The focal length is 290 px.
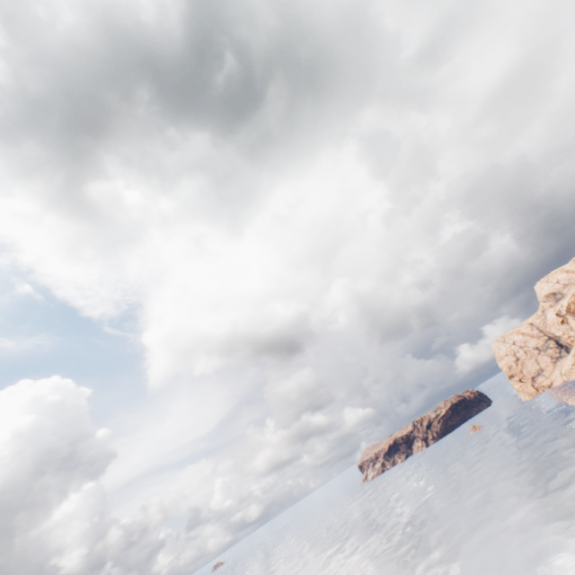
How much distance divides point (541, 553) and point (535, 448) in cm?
4568

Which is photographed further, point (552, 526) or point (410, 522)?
point (410, 522)

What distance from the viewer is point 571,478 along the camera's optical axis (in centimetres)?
5166

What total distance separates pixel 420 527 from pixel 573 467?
121 ft

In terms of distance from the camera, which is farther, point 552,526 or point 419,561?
point 419,561

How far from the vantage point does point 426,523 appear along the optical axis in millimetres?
71625

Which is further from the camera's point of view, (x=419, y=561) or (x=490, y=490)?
(x=490, y=490)

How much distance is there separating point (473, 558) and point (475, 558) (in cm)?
59

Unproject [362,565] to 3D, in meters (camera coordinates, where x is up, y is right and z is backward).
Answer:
(-68.73, 18.54, -71.06)

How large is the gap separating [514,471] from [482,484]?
28.1ft

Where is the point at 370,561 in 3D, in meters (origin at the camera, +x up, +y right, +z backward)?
(-67.14, 20.40, -70.56)

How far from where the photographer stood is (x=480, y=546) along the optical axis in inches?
1934

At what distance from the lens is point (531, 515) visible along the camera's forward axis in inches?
1919

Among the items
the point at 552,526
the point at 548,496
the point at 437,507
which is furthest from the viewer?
the point at 437,507

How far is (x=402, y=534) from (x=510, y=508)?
32.2 m

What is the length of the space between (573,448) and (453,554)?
3558 cm

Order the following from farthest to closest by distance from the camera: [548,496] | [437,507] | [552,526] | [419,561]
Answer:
[437,507], [419,561], [548,496], [552,526]

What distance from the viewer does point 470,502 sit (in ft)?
221

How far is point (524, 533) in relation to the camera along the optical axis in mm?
45469

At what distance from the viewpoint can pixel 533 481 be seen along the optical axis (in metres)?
59.1

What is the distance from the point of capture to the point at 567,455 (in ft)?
197

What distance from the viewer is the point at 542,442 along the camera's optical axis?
246 ft

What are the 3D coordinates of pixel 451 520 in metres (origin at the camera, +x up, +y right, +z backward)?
(-52.46, 36.89, -64.69)
